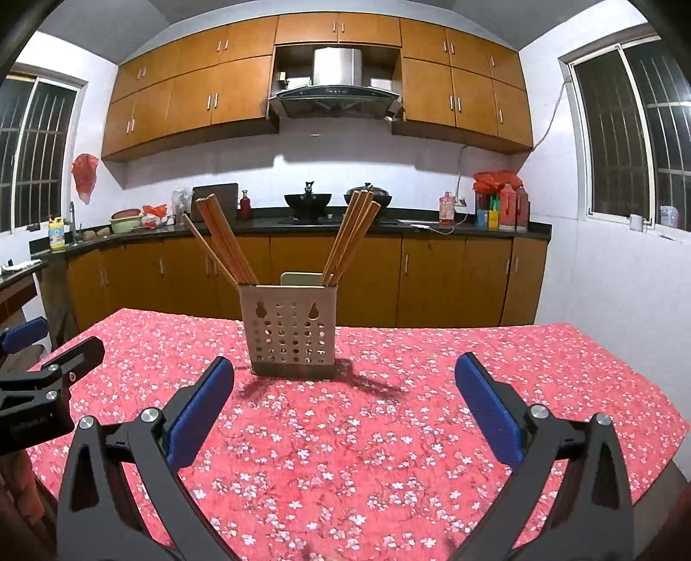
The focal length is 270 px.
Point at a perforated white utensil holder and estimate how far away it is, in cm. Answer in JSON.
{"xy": [289, 322], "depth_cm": 34.9}
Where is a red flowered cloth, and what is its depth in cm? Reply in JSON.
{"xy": [375, 462], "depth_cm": 22.6}
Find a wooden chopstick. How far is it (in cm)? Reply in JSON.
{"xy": [368, 215], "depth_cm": 28.3}
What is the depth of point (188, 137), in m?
1.593
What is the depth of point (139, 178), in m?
1.817
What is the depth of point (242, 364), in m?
0.394
